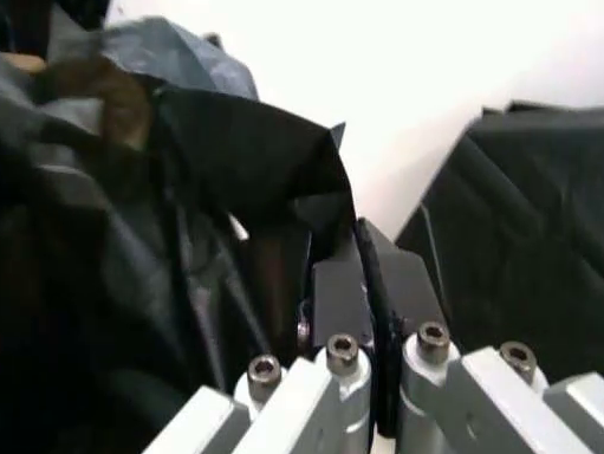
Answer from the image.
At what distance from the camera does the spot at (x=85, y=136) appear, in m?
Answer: approx. 0.163 metres
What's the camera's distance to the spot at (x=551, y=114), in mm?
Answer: approx. 315 millimetres
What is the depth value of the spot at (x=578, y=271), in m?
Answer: approx. 0.308 metres
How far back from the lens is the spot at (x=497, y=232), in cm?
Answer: approx. 33.6 centimetres
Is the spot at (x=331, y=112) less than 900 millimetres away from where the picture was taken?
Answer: yes
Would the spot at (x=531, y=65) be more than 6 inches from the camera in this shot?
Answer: yes
